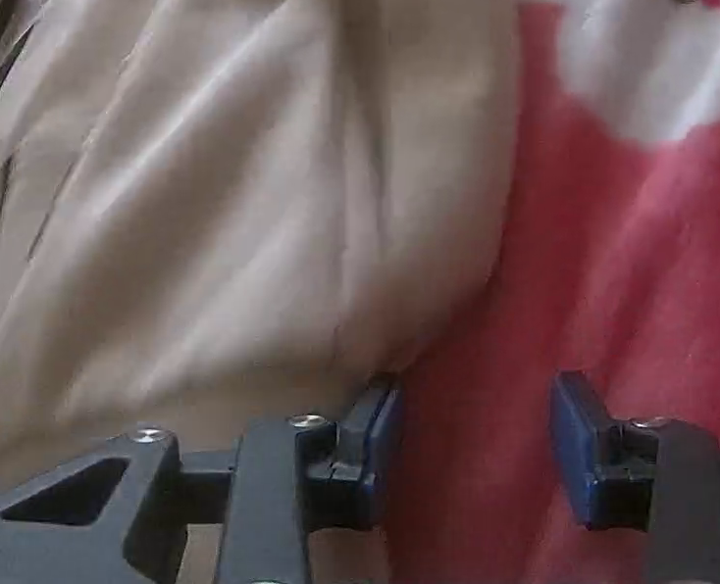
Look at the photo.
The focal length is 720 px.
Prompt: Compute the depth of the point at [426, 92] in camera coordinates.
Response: 0.19 m.

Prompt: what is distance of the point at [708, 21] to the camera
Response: 0.19 m.

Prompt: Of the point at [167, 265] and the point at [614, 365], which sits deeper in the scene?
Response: The point at [167, 265].

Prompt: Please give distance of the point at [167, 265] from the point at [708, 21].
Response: 0.17 m.

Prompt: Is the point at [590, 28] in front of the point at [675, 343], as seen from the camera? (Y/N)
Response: N.

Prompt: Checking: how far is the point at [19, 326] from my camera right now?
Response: 0.18 m.

